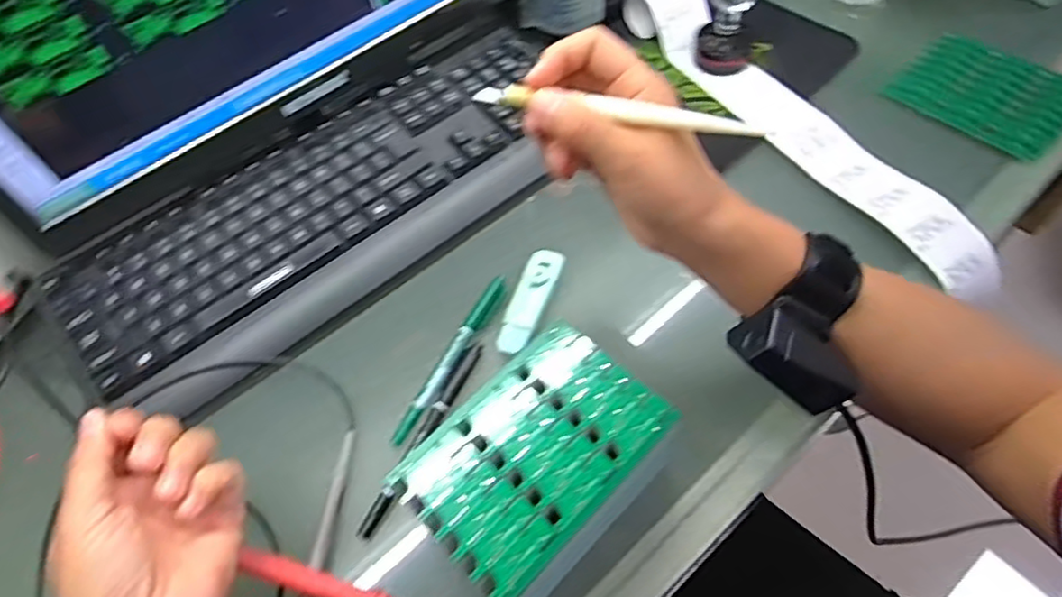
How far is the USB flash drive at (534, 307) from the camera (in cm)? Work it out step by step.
Edges: (552, 250), (504, 354)
Real span parallel to the image plane: about 8.1 cm
Span in pixels = sqrt((552 - 504)^2 + (354 - 250)^2) = 115 px
Focal length: about 630 px
Depth = focal length * real span / span in pixels = 630 * 8.1 / 115 = 44.4 cm
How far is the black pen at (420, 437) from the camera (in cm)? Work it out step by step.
Edges: (478, 344), (361, 539)
Real span parallel to the image plane: about 14.6 cm
Span in pixels = sqrt((478 - 361)^2 + (539 - 344)^2) = 227 px
Depth = focal length * real span / span in pixels = 630 * 14.6 / 227 = 40.5 cm
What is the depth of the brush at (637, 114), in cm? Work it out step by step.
Edges: (480, 90), (766, 131)
Real span parallel to the image plane: about 14.4 cm
Span in pixels = sqrt((766 - 480)^2 + (131 - 90)^2) = 289 px
Depth = focal length * real span / span in pixels = 630 * 14.4 / 289 = 31.4 cm
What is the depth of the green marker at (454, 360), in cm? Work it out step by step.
Edges: (504, 278), (395, 447)
Real span parallel to the image plane: about 13.8 cm
Span in pixels = sqrt((504 - 395)^2 + (447 - 278)^2) = 201 px
Depth = focal length * real span / span in pixels = 630 * 13.8 / 201 = 43.3 cm
